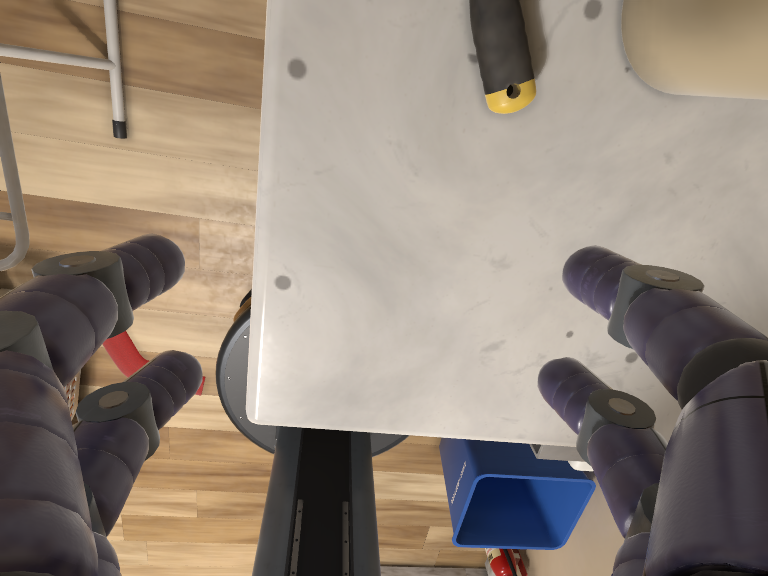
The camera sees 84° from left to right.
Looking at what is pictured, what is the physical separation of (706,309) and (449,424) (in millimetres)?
366

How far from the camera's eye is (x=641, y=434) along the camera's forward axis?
0.400 feet

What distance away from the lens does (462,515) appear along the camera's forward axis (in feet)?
4.10

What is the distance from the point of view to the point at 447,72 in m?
0.29

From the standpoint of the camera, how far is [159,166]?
3.619ft

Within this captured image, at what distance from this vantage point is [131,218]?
115.4cm

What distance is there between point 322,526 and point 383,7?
2.860ft

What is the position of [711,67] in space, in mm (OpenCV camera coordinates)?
(181, -122, 236)

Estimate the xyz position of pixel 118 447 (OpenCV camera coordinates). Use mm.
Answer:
(-71, 43, 115)

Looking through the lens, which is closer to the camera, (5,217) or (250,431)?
(5,217)

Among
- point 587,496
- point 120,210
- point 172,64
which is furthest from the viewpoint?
point 587,496

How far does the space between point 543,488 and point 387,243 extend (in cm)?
144.9

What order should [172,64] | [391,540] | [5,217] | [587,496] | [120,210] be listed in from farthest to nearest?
[391,540] → [587,496] → [120,210] → [172,64] → [5,217]

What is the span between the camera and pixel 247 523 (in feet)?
5.61

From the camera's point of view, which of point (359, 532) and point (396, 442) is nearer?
point (359, 532)

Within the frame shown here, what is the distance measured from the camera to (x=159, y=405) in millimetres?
137

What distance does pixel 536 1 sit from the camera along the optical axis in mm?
282

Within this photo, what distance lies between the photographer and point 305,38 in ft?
0.92

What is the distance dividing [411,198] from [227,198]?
949 mm

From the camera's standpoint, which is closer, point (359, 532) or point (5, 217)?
point (5, 217)

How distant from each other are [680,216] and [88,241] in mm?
1336

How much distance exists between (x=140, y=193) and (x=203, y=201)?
0.522 feet

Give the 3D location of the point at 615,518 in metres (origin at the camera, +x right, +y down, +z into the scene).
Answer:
(0.060, 0.060, 0.111)
